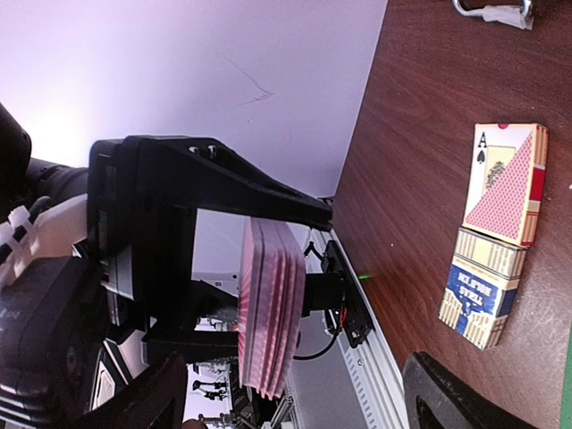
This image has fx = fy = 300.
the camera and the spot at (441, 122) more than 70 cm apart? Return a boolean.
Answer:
False
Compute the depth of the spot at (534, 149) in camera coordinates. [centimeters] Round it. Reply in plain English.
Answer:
Seen from the camera, the spot at (534, 149) lies at a depth of 17 cm.
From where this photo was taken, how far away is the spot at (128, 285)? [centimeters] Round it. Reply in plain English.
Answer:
From the lens, the spot at (128, 285) is about 11 cm away.
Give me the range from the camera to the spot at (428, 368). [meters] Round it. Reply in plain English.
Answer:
The distance between the lens and the spot at (428, 368) is 0.08 m.
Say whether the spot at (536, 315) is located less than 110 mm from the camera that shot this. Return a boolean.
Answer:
False
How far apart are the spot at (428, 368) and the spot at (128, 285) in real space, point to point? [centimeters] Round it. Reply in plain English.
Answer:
The Euclidean distance from the spot at (428, 368) to the spot at (128, 285) measures 12 cm.
